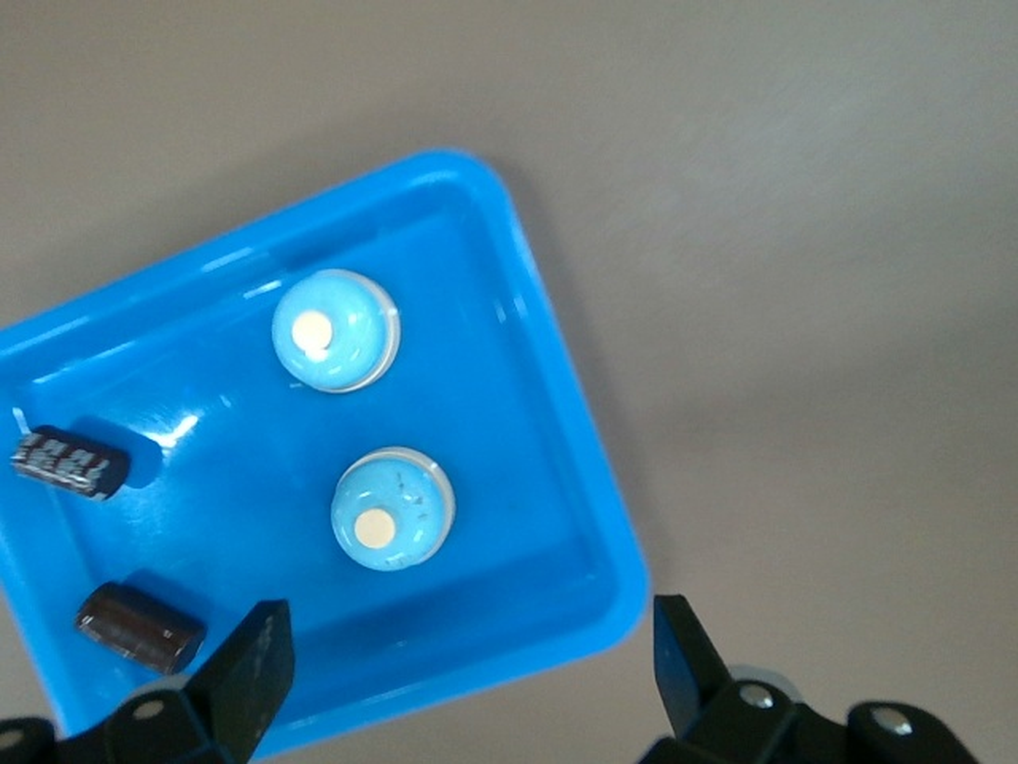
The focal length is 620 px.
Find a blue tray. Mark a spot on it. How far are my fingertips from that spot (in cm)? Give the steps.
Where the fingertips would meet: pixel (471, 608), depth ≈ 16.4 cm
Blue tray: pixel (156, 365), depth ≈ 34.6 cm
Forward = object depth - fingertip depth = 34.6 - 16.4 = 18.2 cm
Right of the fingertips ≈ -19.1 cm
Down from the fingertips ≈ -7.1 cm
Distance = √(forward² + right² + down²) = √(18.2² + (-19.1)² + (-7.1)²) = 27.3 cm
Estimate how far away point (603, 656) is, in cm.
34.3
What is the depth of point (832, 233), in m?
0.316
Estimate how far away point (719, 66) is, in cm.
31.3
